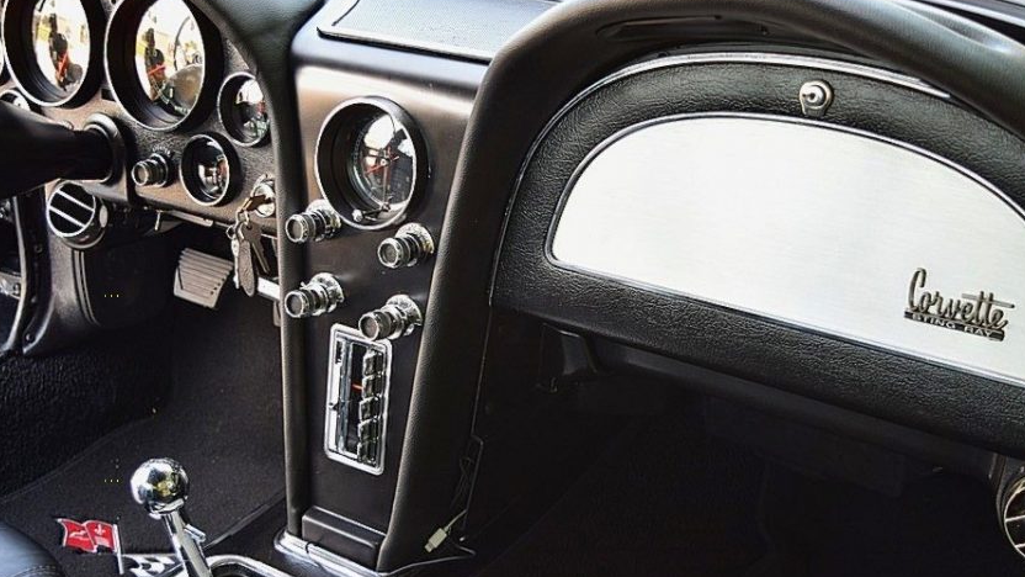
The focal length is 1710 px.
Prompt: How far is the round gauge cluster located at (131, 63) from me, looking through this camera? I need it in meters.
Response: 2.134 meters

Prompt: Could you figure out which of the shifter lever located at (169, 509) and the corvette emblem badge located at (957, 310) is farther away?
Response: The shifter lever

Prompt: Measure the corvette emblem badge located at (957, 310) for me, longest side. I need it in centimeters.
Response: 9.3 centimeters

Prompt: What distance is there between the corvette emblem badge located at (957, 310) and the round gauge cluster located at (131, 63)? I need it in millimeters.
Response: 1070 millimeters

